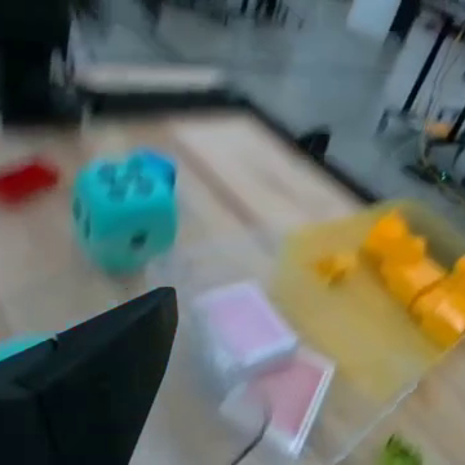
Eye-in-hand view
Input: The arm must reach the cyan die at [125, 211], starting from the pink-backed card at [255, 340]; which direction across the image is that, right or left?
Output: left
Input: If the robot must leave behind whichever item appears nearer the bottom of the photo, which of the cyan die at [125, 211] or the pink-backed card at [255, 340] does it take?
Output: the cyan die
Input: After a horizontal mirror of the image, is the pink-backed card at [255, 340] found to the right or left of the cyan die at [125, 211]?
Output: left
